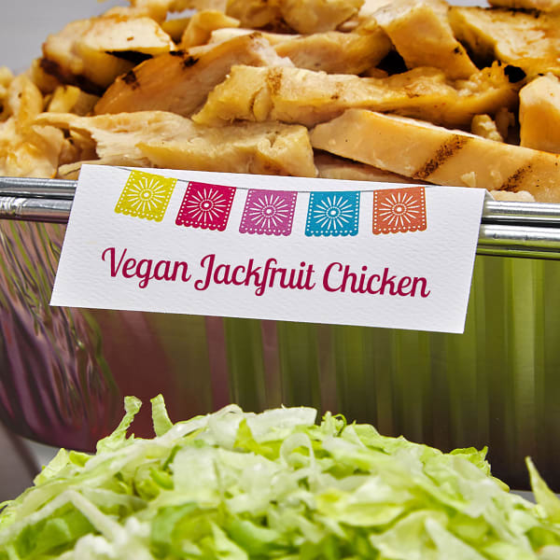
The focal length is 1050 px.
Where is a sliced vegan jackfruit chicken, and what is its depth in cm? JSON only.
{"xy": [353, 93], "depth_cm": 26.3}
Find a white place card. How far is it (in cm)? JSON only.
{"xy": [272, 247], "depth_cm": 21.9}
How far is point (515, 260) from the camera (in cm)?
22.6
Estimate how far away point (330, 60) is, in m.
0.29
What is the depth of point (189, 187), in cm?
23.0
